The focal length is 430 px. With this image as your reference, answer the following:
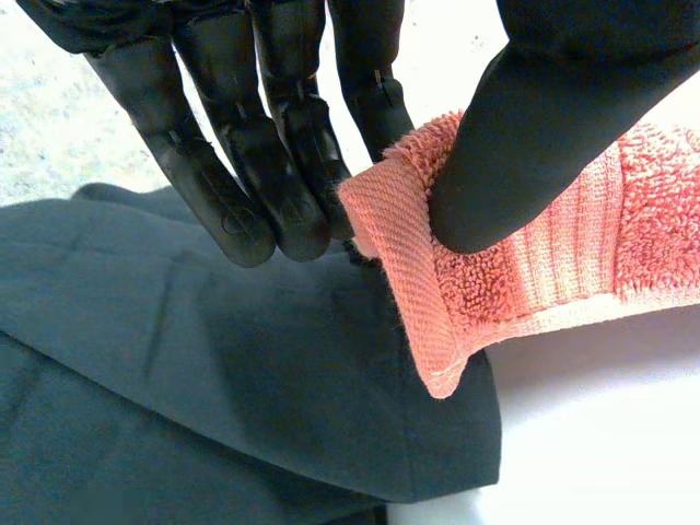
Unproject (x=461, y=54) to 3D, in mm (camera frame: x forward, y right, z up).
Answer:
(635, 164, 316)

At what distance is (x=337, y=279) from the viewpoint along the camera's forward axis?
0.708 feet

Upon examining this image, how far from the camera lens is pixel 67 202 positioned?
0.721ft

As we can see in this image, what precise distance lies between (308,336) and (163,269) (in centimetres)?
7.7

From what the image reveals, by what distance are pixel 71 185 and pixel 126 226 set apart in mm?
415

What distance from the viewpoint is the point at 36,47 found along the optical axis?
0.473 metres

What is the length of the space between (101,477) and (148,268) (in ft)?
0.294

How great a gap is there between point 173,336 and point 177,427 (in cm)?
3.8

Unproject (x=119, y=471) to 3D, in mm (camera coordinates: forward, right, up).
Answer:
(159, -86, -77)

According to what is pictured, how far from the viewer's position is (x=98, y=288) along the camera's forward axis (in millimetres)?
191

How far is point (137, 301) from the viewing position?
0.626 ft

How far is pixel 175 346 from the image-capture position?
0.184 meters

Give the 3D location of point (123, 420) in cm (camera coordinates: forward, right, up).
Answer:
(16.6, -8.9, -6.0)

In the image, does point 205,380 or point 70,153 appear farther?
point 70,153

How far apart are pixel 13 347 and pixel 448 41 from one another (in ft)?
2.107

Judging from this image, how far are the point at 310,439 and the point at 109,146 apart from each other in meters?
0.516

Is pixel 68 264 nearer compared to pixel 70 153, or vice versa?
pixel 68 264

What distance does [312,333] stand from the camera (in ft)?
0.641

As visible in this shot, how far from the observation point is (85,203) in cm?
21.9

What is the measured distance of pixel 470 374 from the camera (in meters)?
0.180

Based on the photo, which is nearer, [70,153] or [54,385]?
[54,385]
